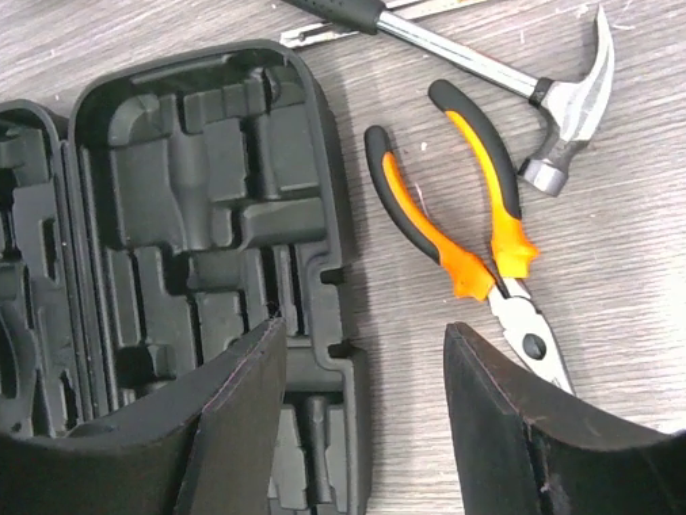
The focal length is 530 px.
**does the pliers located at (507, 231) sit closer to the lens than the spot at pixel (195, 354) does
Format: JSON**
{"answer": true}

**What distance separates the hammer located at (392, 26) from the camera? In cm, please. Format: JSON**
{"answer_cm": 23.7}

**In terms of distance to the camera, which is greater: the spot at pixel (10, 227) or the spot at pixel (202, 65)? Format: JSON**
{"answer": "spot at pixel (10, 227)"}

